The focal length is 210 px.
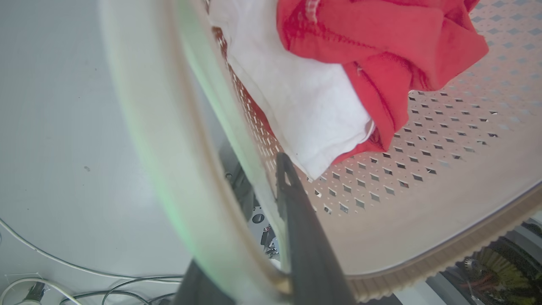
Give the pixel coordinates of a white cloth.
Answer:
(305, 105)

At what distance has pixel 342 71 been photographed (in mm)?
144
